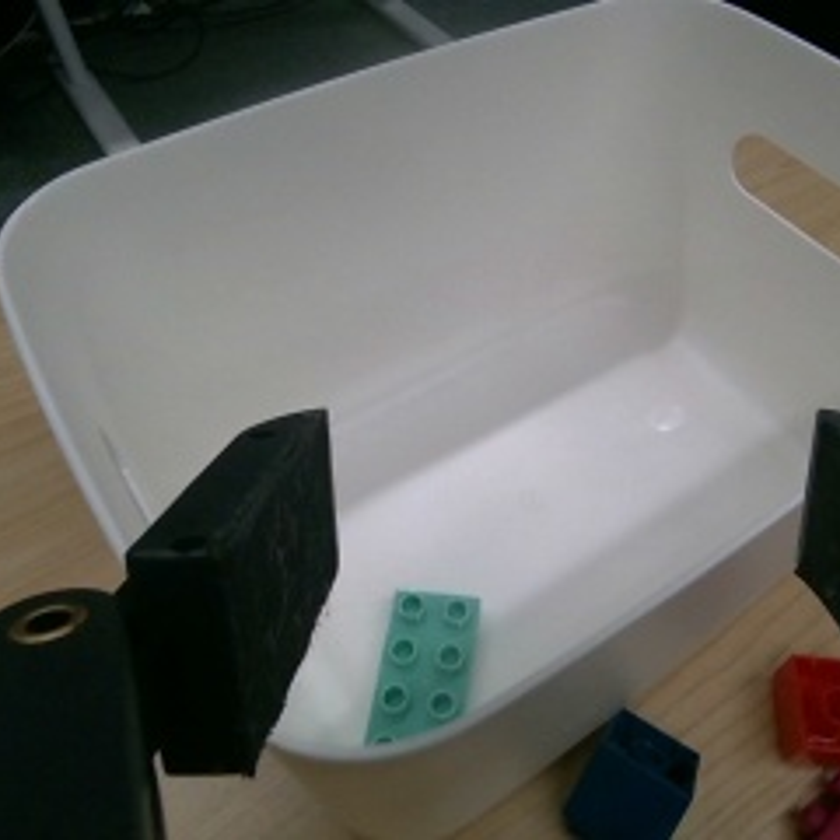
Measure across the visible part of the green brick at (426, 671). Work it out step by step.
True size ≈ 3.0 cm
Edge pixels: (382, 663), (468, 679)
Size in the image = √((468 - 382)² + (679 - 663)²) = 87 px
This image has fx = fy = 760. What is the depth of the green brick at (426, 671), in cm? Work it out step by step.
Distance from the camera = focal length × true size / size in the image = 760 × 3.0 / 87 = 26.2 cm
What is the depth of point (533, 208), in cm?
31.9
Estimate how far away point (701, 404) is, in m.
0.349
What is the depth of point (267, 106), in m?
0.222
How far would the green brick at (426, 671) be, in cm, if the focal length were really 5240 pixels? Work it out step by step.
Distance from the camera = focal length × true size / size in the image = 5240 × 3.0 / 87 = 180.7 cm
